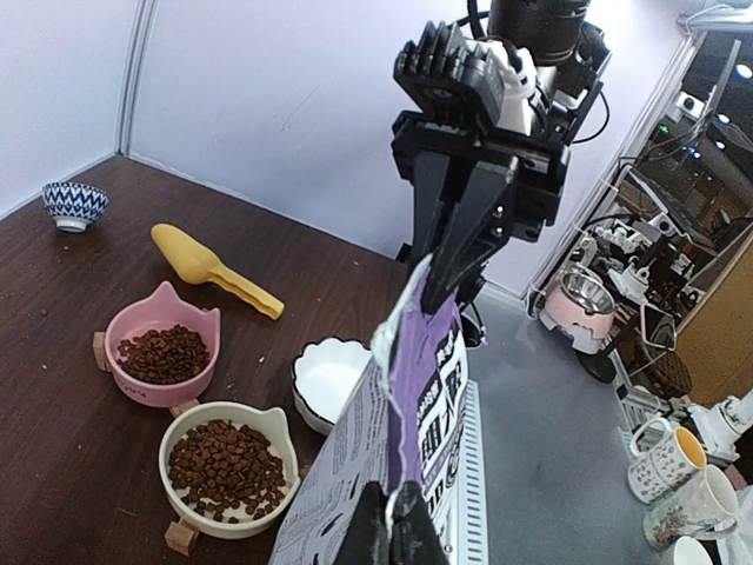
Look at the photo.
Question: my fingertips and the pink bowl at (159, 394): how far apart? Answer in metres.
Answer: 0.332m.

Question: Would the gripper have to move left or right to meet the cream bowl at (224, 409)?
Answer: Left.

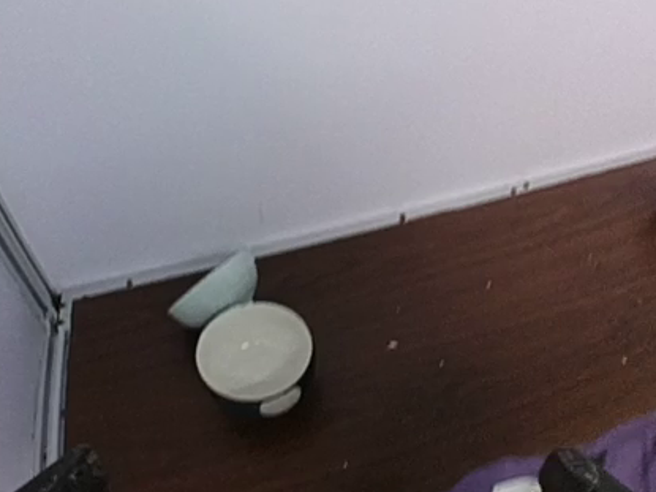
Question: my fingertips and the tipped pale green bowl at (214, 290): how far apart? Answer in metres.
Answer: 0.433m.

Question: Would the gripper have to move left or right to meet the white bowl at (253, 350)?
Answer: Left.

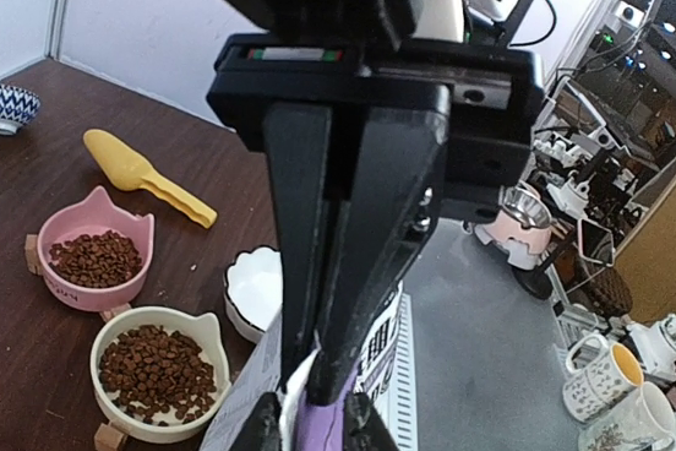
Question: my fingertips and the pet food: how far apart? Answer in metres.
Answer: 0.293m.

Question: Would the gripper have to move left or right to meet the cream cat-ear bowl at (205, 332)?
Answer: Left.

